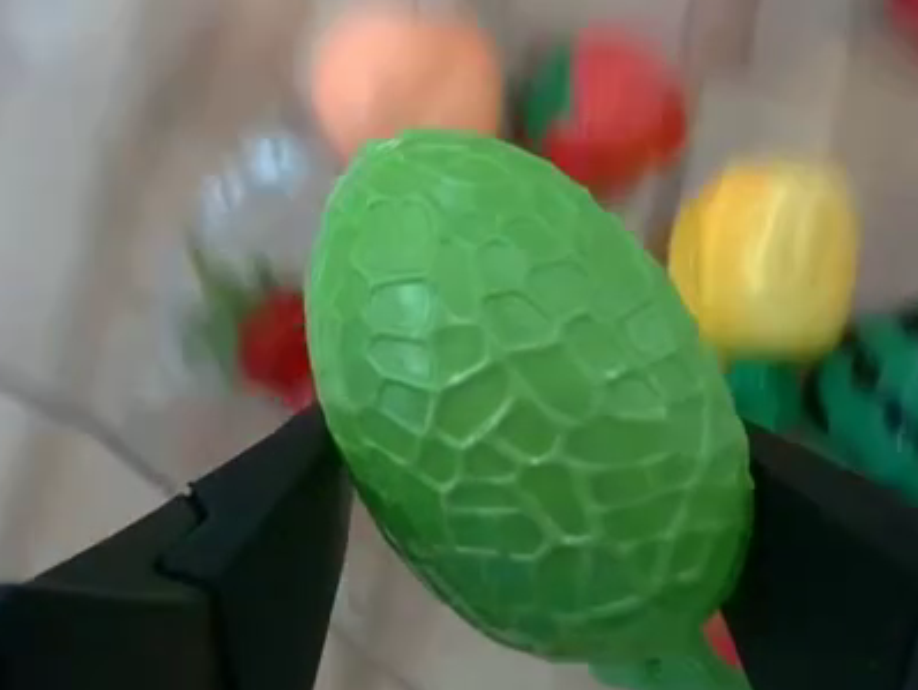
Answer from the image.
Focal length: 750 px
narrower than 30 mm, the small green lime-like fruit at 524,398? no
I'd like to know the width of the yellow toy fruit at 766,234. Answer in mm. around 47 mm
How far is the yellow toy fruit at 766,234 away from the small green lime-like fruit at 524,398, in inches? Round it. around 5 in
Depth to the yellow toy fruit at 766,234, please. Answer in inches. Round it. around 7 in
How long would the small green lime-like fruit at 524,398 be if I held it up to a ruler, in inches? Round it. around 3 in
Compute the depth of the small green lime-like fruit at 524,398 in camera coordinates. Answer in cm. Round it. around 8 cm
